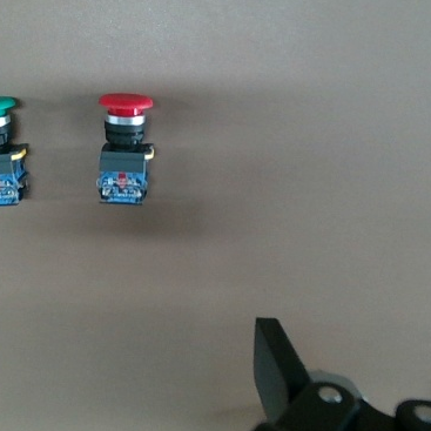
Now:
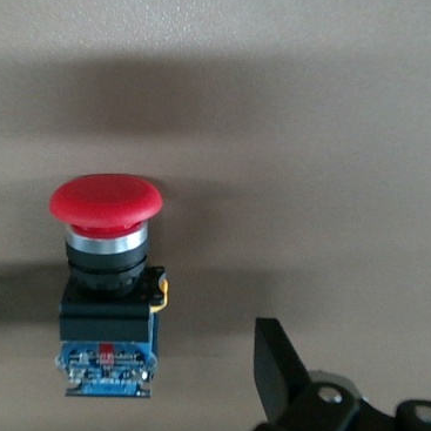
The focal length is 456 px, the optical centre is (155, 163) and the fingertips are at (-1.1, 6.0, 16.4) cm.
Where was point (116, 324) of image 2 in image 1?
[128, 162]
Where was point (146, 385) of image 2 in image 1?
[141, 198]
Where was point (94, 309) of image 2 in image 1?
[117, 154]
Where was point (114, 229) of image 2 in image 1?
[129, 111]
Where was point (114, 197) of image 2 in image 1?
[129, 98]
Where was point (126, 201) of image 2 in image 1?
[136, 99]
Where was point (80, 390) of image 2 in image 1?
[108, 199]
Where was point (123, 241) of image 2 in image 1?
[133, 119]
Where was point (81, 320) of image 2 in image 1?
[110, 159]
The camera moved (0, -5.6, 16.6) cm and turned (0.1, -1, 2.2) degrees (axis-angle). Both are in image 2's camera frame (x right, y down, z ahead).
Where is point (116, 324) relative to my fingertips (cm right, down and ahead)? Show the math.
In image 1: (128, 162)
Lens distortion: small
Corrected for the turn = (128, 162) rotated by (-0.1, 1, -2.2) degrees = (136, 164)
Shift in y = 164 − 324 = -160 px
Pixels from centre = 164 − 163 = 1 px
Depth = (focal length × move down − pixels from centre × move ahead) ÷ shift = (456 × (-5.6) − 1 × 16.6) ÷ (-160) = (-2553.6 − 16.6) ÷ (-160) = -2570.2 ÷ (-160) = 16.1 cm
Right of the camera = (x − centre x) × depth ÷ focal length = (116 − 155) × 16.1 ÷ 456 = -1.4 cm
Down from the camera = (y − centre y) × depth ÷ focal length = (324 − 163) × 16.1 ÷ 456 = 5.7 cm
From the fingertips = (right, down, depth) − fingertips = (-1.4, 5.7, 16.1) − (-1.1, 6.0, 16.4) = (-0.3, -0.3, -0.3) cm
Between the fingers? yes
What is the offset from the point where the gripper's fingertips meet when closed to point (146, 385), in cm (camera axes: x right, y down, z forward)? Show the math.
In image 1: (141, 198)
Lens distortion: small
Corrected for the turn = (141, 198) rotated by (-0.1, 1, -2.2) degrees = (150, 199)
Shift in y = 199 − 385 = -186 px
Pixels from centre = 199 − 163 = 36 px
Depth = (focal length × move down − pixels from centre × move ahead) ÷ shift = (456 × (-5.6) − 36 × 16.6) ÷ (-186) = (-2553.6 − 597.6) ÷ (-186) = -3151.2 ÷ (-186) = 16.9 cm
Right of the camera = (x − centre x) × depth ÷ focal length = (146 − 155) × 16.9 ÷ 456 = -0.3 cm
Down from the camera = (y − centre y) × depth ÷ focal length = (385 − 163) × 16.9 ÷ 456 = 8.2 cm
From the fingertips = (right, down, depth) − fingertips = (-0.3, 8.2, 16.9) − (-1.1, 6.0, 16.4) = (0.8, 2.2, 0.5) cm
Between the fingers? no
